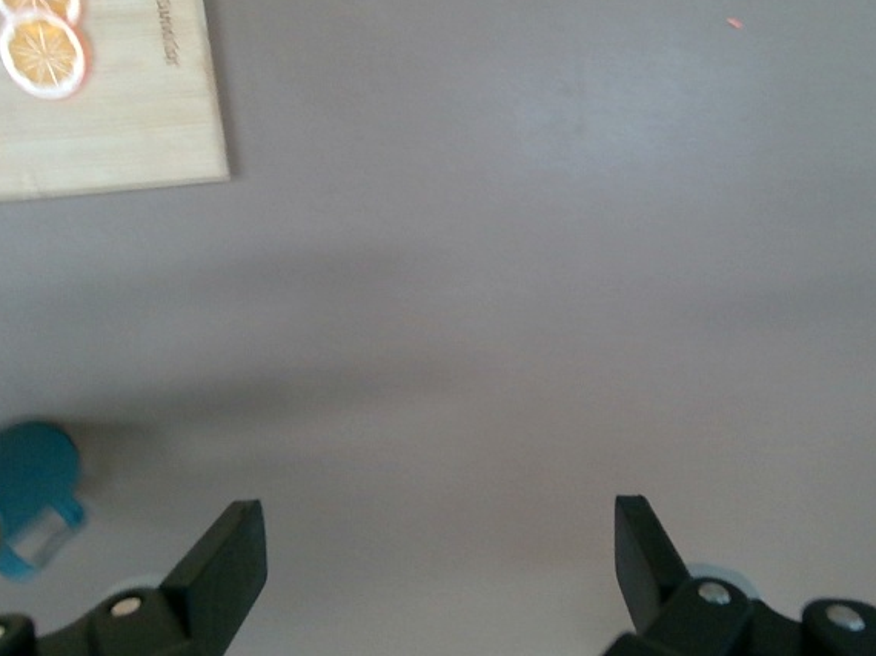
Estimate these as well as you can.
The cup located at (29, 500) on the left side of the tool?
yes
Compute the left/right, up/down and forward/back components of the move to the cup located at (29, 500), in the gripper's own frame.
322mm left, 128mm down, 265mm forward
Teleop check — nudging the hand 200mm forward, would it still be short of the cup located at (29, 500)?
yes
